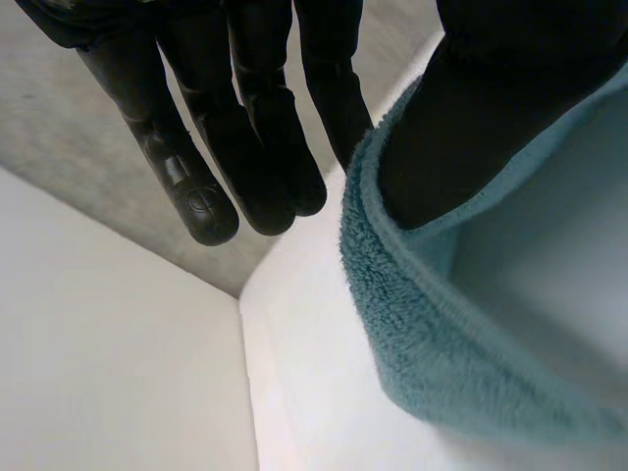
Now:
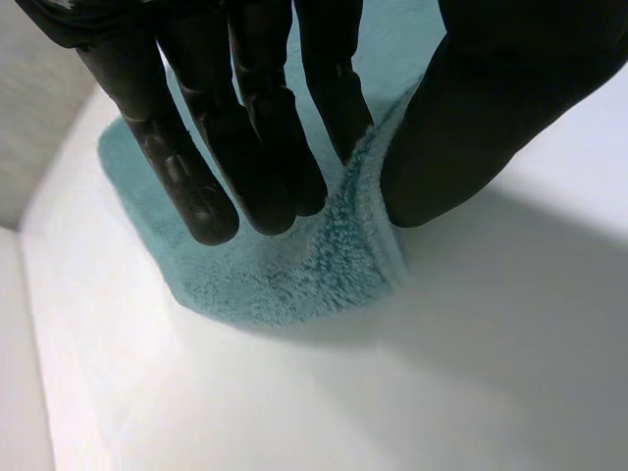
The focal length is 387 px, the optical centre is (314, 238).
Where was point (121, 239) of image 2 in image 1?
[344, 349]
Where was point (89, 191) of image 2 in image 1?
[310, 288]
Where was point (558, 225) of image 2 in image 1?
out of view
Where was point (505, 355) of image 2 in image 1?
out of view
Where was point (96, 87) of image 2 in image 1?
hidden
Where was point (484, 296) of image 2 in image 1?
out of view
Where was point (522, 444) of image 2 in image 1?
out of view
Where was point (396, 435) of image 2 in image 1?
out of view
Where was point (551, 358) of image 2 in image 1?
out of view
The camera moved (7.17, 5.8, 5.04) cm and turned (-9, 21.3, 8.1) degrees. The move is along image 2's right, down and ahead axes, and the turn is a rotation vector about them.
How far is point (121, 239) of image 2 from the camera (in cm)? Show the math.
Same point in image 1: (344, 349)
Lens distortion: small
Without the rotation = (344, 349) rotated by (9, -21.3, -8.1) degrees = (210, 293)
Disparity in x = 210 − 121 = 89 px
Pixels from centre = 210 − 314 = -104 px
Depth = (focal length × move right − pixels from centre × move ahead) / disparity = (387 × 7.17 − (-104) × 5.04) / 89 = (2774.79 − (-524.16)) / 89 = 3298.95 / 89 = 37.1 cm
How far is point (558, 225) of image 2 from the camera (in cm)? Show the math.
Same point in image 1: out of view, so can't triangulate
Depth ≈ 14.5 cm
